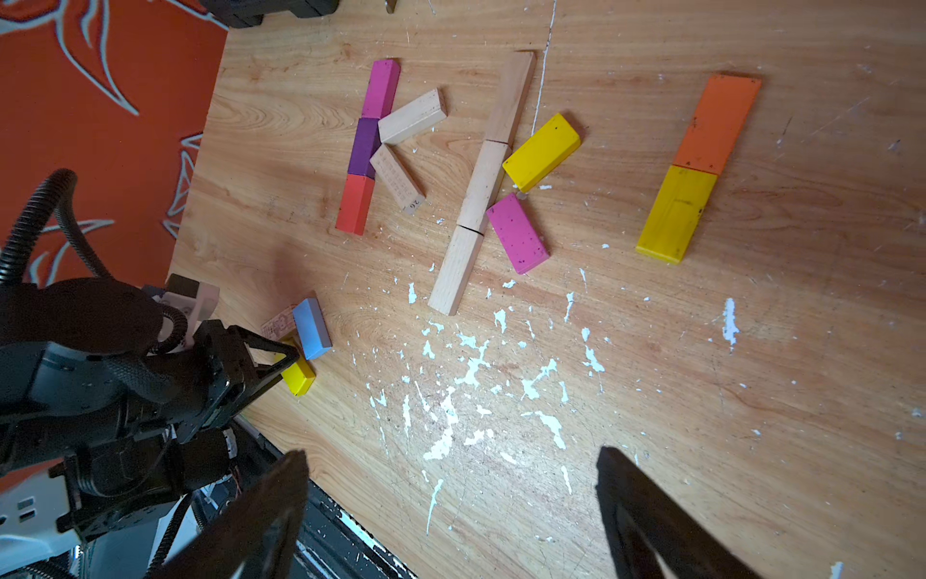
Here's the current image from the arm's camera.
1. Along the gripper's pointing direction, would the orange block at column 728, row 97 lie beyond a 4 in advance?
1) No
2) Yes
2) Yes
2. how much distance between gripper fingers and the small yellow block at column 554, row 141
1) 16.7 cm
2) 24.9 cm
2) 24.9 cm
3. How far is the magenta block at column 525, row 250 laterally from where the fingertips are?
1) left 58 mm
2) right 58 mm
2) right 58 mm
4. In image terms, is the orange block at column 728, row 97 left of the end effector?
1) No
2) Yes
1) No
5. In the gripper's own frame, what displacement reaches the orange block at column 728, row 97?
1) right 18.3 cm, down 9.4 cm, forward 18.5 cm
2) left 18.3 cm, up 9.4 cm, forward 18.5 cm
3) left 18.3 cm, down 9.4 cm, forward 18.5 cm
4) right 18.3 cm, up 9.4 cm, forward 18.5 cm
4) right 18.3 cm, up 9.4 cm, forward 18.5 cm
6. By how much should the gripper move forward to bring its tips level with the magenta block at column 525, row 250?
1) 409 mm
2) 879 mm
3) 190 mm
3) 190 mm
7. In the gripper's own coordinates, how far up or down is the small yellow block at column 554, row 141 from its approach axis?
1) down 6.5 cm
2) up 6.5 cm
2) up 6.5 cm
